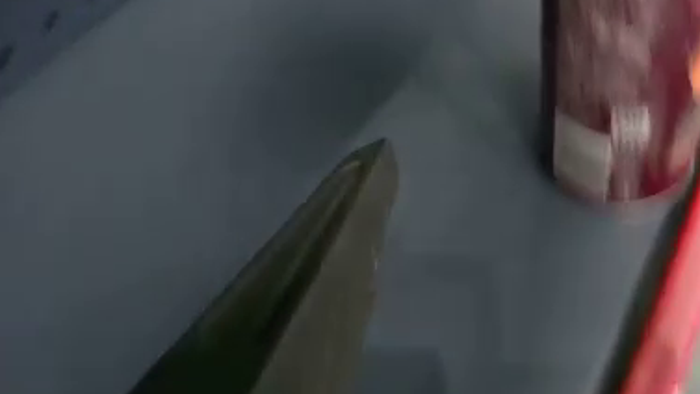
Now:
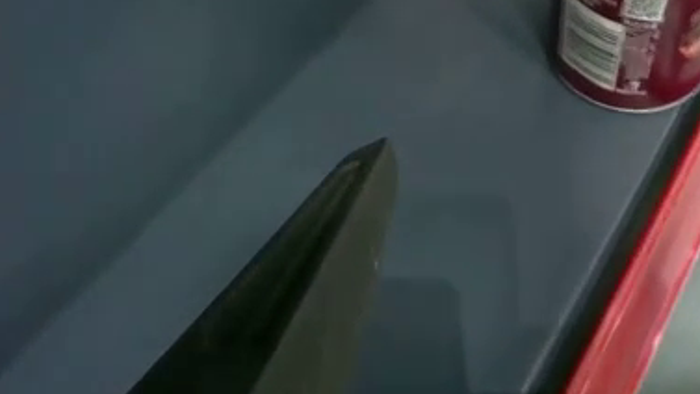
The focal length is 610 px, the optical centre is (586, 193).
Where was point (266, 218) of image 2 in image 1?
hidden
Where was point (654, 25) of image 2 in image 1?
[640, 132]
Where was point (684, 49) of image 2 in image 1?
[669, 152]
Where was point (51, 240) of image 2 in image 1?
[80, 386]
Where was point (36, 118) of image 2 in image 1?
[59, 262]
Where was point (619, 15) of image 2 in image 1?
[607, 129]
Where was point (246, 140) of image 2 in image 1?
hidden
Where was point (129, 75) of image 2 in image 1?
[146, 212]
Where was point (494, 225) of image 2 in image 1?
[506, 333]
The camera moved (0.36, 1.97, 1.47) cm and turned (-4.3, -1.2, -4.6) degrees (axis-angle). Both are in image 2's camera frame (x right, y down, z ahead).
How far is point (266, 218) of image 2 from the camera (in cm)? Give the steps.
Match in image 1: hidden, so can't triangulate
Depth by eye ≈ 19.8 cm
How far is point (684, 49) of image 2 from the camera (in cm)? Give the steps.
Match in image 1: (669, 152)
Lens distortion: small
Without the rotation = (669, 152) rotated by (4.3, 1.2, 4.6) degrees = (688, 113)
Parallax in y = 113 − 49 = 64 px
Pixels from centre = 113 − 193 = -80 px
Depth = (focal length × move down − pixels from centre × move ahead) / parallax = (610 × 1.97 − (-80) × 1.47) / 64 = (1201.7 − (-117.6)) / 64 = 1319.3 / 64 = 20.6 cm
